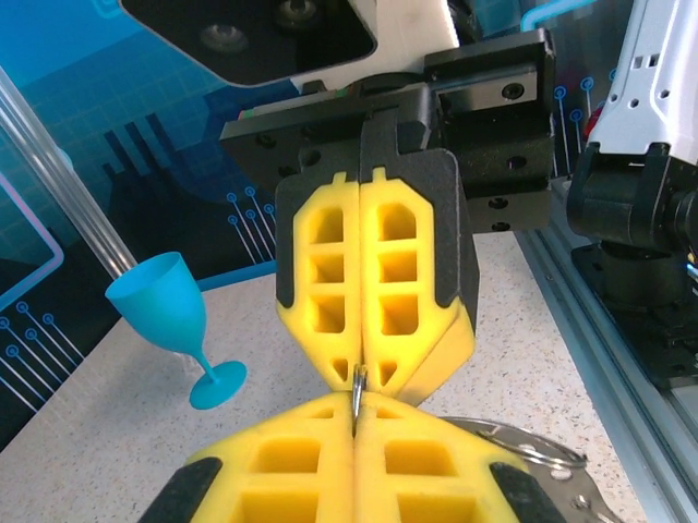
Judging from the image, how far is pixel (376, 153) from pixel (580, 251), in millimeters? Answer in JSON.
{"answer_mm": 439}

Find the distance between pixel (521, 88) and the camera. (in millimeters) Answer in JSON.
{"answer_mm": 117}

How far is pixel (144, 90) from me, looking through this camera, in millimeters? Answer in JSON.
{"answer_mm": 652}

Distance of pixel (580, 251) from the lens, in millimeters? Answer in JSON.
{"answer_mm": 472}

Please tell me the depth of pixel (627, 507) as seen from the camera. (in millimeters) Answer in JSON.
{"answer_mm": 259}

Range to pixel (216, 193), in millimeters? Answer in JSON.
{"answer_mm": 730}

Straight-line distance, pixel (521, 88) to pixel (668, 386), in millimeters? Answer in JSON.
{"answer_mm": 308}

